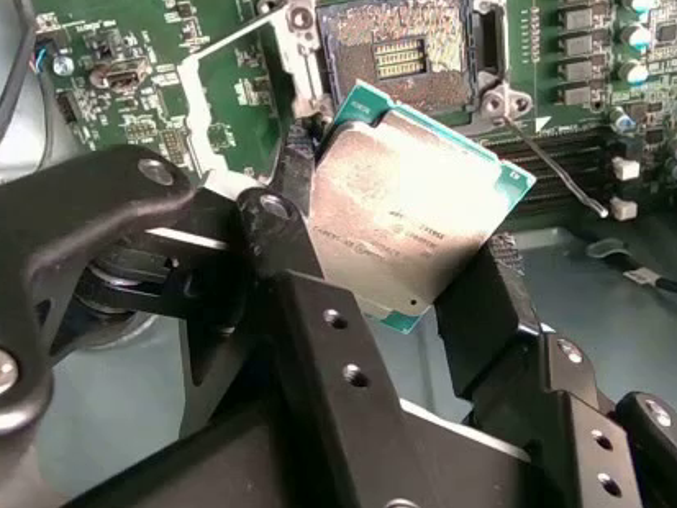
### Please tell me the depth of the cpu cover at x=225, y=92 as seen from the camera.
Maybe 26.8 cm.

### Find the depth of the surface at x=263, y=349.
Estimated at 9.2 cm.

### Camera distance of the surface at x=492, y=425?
Approximately 11.2 cm.

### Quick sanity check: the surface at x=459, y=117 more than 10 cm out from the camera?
yes

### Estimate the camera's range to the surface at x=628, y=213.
The depth is 27.7 cm.

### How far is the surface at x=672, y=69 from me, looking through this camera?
Roughly 26.1 cm from the viewpoint.

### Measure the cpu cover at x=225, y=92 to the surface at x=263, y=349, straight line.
About 19.7 cm.

